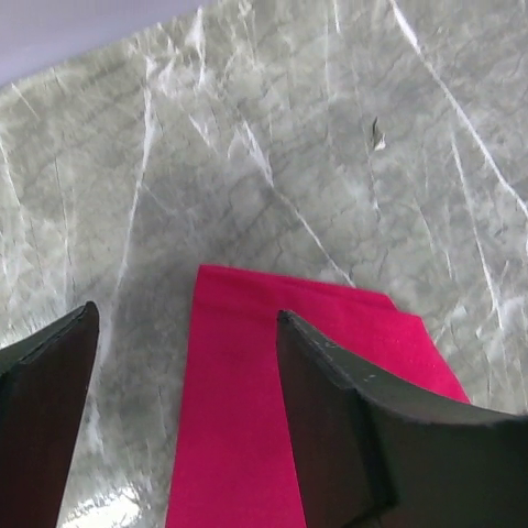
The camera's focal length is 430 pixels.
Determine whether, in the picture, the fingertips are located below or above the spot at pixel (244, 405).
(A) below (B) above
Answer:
B
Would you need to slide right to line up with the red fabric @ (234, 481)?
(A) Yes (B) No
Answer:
A
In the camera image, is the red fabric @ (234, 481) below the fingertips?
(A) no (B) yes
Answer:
B
